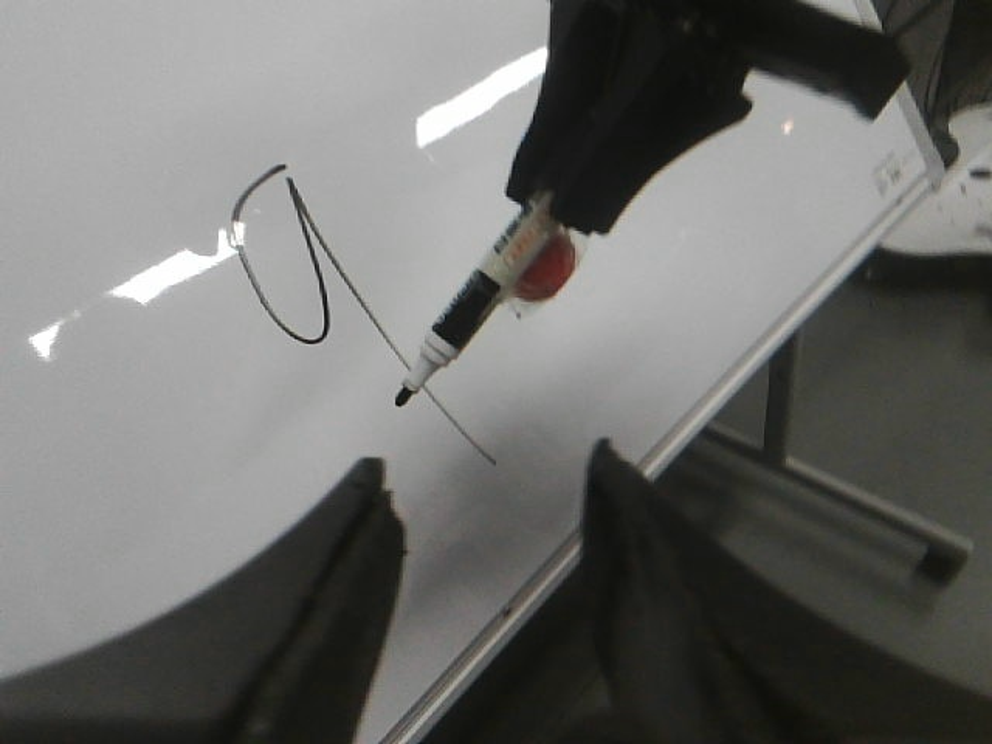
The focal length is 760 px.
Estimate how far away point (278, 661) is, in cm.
6.6
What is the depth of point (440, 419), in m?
0.441
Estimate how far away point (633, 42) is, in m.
0.242
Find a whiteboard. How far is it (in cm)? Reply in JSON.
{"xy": [174, 433], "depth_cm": 37.0}
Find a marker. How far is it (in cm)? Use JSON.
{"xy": [532, 228], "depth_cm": 26.6}
